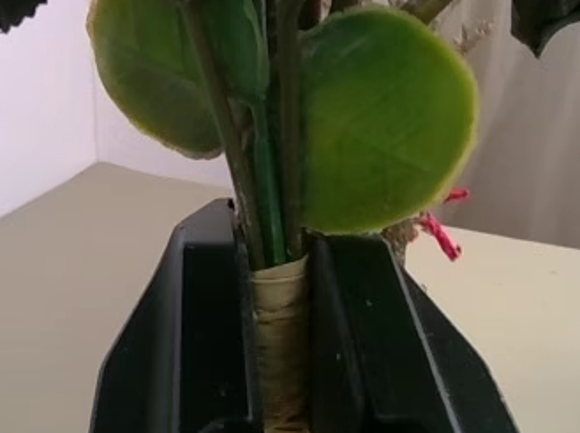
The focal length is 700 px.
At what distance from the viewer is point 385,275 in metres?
0.09

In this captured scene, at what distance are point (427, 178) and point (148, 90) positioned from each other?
0.04m

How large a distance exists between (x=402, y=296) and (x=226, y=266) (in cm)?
2.0

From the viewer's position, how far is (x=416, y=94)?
0.269 ft

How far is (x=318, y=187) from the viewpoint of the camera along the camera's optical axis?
86 mm

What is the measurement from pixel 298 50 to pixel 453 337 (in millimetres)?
36

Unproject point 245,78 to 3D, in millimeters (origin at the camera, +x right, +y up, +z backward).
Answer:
(-5, 16, -80)

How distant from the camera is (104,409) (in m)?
0.07

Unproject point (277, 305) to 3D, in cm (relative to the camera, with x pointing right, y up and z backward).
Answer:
(-0.2, -1.1, -8.8)

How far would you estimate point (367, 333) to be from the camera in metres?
0.08

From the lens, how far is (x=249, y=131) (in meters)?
0.08

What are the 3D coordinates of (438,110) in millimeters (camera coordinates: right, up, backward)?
(17, 12, -83)

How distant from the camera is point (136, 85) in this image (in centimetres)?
8.7

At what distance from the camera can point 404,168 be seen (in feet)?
0.28

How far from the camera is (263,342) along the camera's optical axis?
8.9 centimetres
